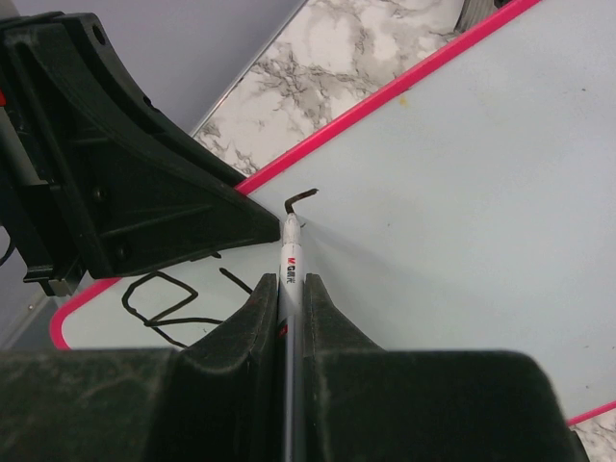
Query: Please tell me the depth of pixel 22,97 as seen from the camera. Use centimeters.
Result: 12.2 cm
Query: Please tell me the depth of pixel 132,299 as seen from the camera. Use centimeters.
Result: 20.3 cm
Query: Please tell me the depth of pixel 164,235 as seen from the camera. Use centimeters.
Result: 16.8 cm
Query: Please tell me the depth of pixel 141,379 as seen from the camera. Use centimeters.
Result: 3.4 cm
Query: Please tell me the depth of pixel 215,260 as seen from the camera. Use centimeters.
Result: 19.6 cm
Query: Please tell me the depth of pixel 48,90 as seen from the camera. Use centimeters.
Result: 12.7 cm
